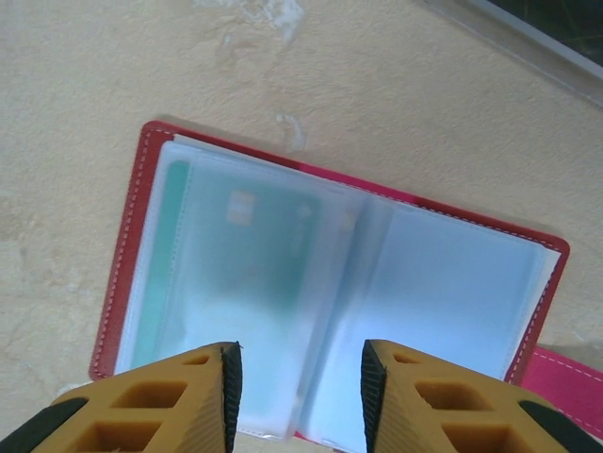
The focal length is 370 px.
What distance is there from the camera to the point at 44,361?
15.2 cm

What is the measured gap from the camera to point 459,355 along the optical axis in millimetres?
141

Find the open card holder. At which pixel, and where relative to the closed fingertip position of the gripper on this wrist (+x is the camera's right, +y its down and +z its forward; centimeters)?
(121, 283), offset (-7.1, -1.0, 5.2)

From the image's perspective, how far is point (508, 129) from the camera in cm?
13.2

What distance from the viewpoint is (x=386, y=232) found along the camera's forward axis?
0.137 metres

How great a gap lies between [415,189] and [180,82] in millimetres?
95

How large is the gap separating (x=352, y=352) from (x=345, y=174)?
0.068m

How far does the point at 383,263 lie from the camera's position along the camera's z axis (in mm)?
138

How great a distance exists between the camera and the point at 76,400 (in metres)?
0.064

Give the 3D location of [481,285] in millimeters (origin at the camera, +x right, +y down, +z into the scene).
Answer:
(68, 23, 138)

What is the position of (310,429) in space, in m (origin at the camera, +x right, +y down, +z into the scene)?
(0.005, 0.083, 0.148)

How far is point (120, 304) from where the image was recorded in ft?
0.482

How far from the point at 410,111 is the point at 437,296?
6.9cm

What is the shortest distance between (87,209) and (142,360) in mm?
63

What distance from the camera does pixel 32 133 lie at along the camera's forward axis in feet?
0.462
